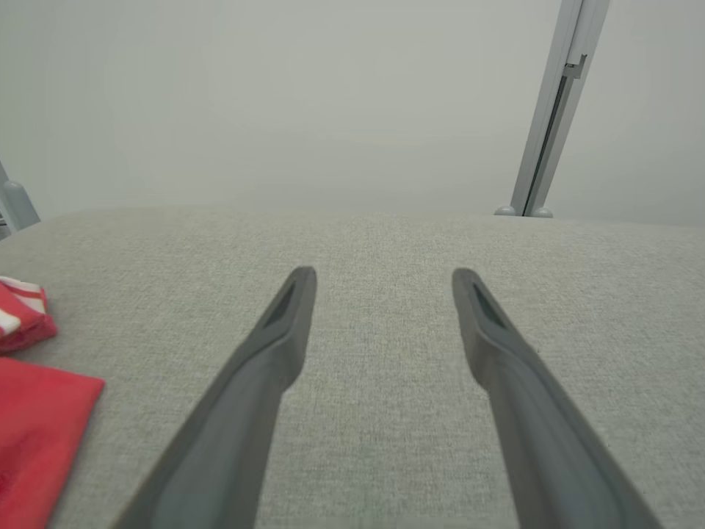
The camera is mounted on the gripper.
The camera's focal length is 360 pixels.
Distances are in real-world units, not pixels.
<question>Tell me the distance between the point at 349,154 and the point at 295,218.</question>
<answer>approx 319 millimetres</answer>
<question>What is the distance between the camera and the point at 467,396?</question>
<answer>Around 179 millimetres.</answer>
<question>Which is nearer in depth, the point at 349,154 or the point at 330,247?</question>
<answer>Should be the point at 330,247.</answer>
<question>Depth reading at the point at 295,218?</question>
<answer>356 millimetres from the camera.</answer>
<question>What's the length of the vector from the point at 418,186 to the point at 330,247?</question>
<answer>Close to 397 millimetres.</answer>
